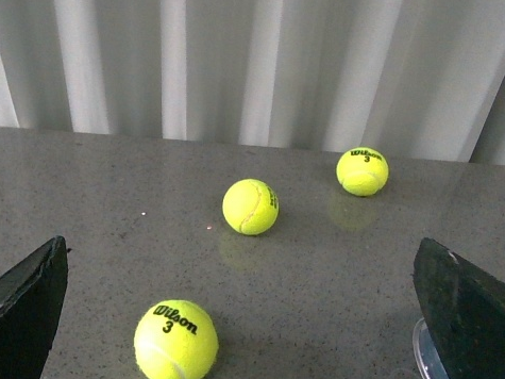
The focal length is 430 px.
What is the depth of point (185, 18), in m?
0.600
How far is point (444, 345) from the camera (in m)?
0.089
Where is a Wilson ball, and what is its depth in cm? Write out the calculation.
Location: (175, 343)
Edge pixels: (134, 350), (217, 337)
Apparent span = √((217 − 134)² + (350 − 337)²) = 84 px
True span ≈ 6.7 cm
Depth = focal length × true span / apparent span = 430 × 6.7 / 84 = 34.3 cm
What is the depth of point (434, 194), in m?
0.621
